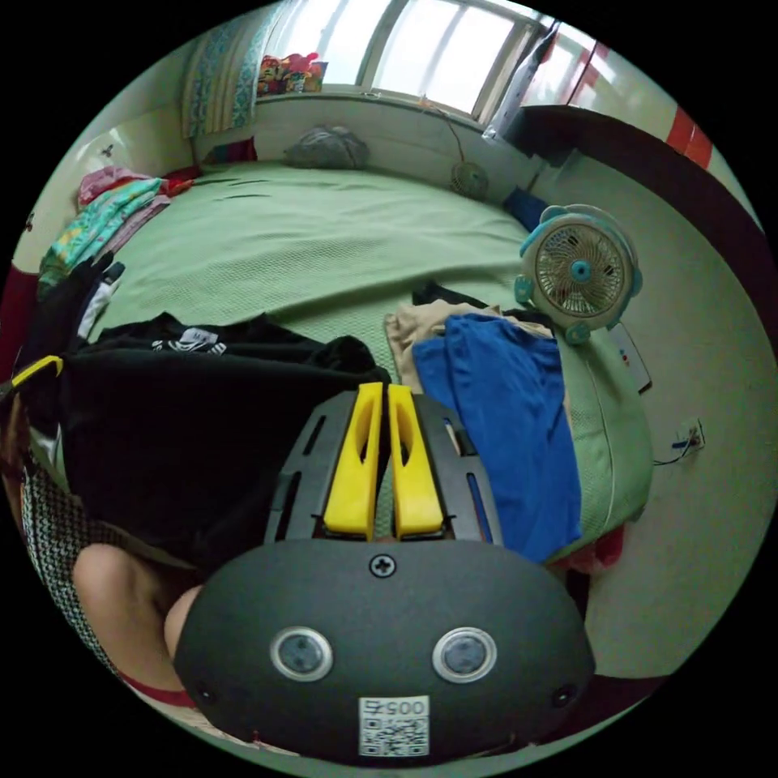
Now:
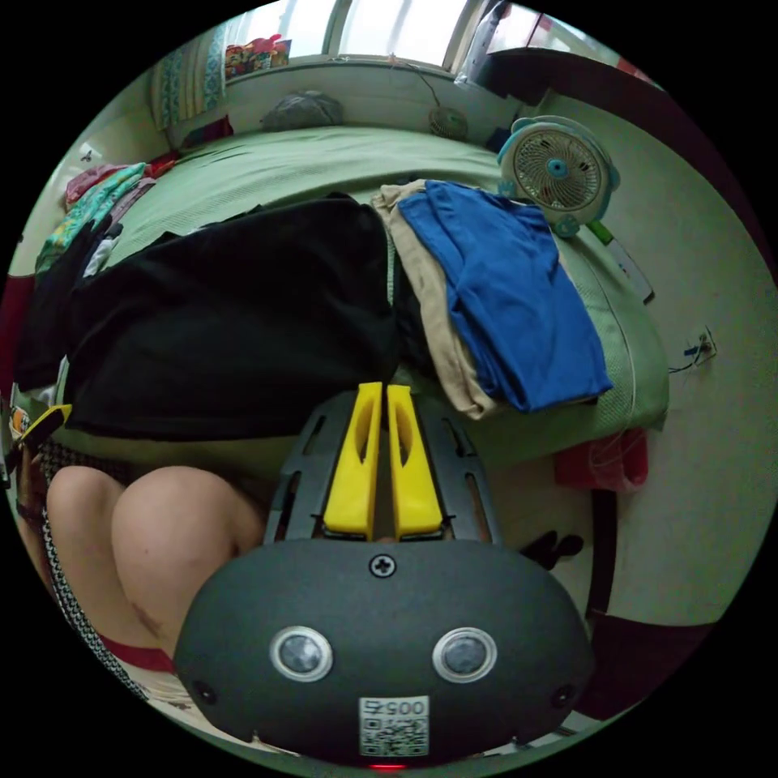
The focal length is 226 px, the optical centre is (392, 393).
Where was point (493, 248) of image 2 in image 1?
[501, 427]
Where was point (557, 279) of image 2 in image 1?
[556, 432]
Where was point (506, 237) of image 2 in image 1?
[517, 397]
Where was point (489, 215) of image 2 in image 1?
[504, 367]
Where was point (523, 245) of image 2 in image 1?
[531, 401]
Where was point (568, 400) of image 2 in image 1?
hidden
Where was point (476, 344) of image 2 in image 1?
hidden
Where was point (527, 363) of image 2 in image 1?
hidden
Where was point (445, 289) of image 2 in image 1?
hidden
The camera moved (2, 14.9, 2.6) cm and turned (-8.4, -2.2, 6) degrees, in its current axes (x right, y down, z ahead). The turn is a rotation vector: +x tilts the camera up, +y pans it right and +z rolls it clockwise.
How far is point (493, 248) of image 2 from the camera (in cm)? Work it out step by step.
In image 1: (501, 427)
Lens distortion: too large to triangulate
Estimated depth ≈ 20.5 cm
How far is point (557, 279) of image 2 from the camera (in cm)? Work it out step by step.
In image 1: (556, 432)
Lens distortion: too large to triangulate
Estimated depth ≈ 24.1 cm
